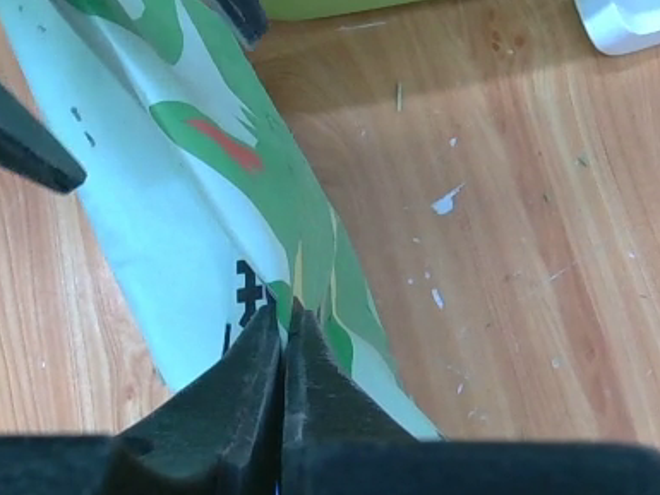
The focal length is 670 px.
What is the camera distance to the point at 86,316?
0.29 meters

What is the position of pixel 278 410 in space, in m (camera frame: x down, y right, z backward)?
(0.023, -0.007, -0.097)

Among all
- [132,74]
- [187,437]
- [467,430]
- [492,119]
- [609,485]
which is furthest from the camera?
[492,119]

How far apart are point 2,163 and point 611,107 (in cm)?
26.0

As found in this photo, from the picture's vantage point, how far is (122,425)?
281mm

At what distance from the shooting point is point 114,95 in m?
0.17

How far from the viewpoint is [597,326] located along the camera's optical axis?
0.908ft

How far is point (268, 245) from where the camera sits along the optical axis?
12.8 cm

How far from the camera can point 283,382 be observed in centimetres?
10.4

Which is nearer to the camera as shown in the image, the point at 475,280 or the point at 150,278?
the point at 150,278

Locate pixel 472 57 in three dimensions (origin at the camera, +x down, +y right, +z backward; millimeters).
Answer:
(-87, 65, -306)

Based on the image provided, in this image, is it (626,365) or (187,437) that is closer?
(187,437)

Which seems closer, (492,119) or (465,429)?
(465,429)

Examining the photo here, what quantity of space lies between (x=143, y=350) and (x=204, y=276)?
0.407 feet

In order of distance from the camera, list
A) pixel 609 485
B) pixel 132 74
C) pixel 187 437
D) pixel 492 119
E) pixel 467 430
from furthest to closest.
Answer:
1. pixel 492 119
2. pixel 467 430
3. pixel 132 74
4. pixel 187 437
5. pixel 609 485

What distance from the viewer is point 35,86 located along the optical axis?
0.19 m

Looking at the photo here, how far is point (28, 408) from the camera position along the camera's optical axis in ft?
0.93

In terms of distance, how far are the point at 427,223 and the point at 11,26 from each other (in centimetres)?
17.7

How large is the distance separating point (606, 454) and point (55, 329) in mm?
292

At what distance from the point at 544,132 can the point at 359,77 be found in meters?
0.09

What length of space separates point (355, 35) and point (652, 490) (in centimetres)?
30.1

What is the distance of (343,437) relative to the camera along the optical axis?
0.08m

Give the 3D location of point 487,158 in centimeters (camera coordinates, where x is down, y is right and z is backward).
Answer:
(-3.9, 6.9, -29.5)
